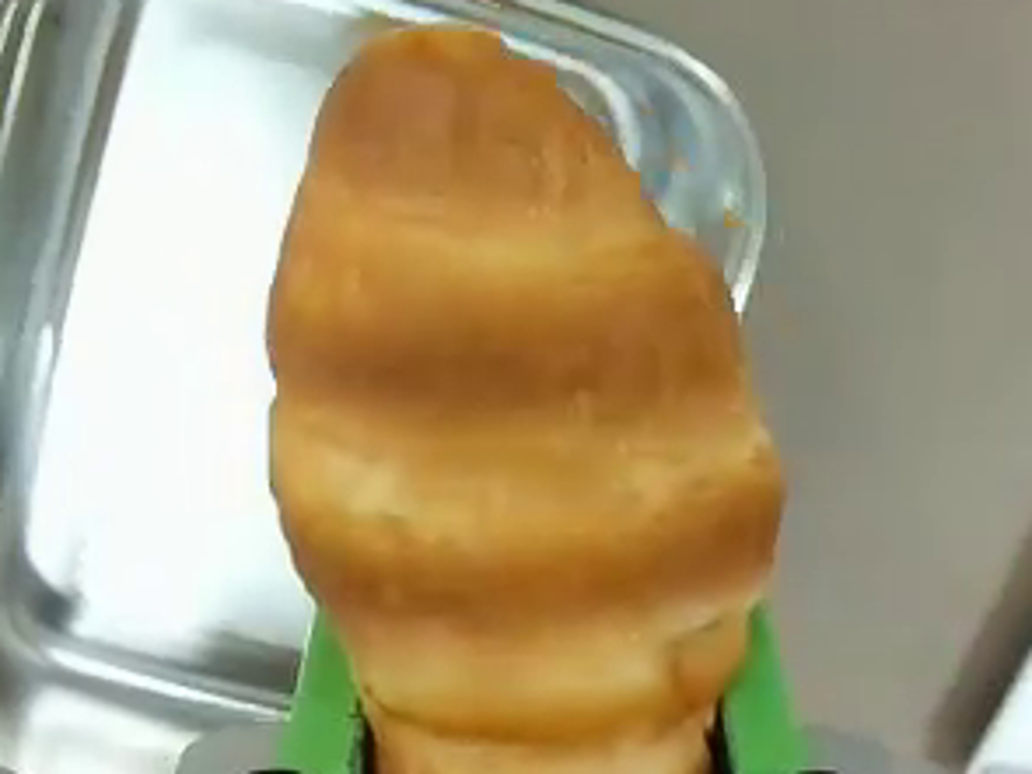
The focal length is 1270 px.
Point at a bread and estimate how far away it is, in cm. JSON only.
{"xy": [522, 453], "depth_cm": 10.6}
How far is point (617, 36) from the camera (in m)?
0.192
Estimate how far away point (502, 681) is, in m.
0.104
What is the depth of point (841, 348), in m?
0.272
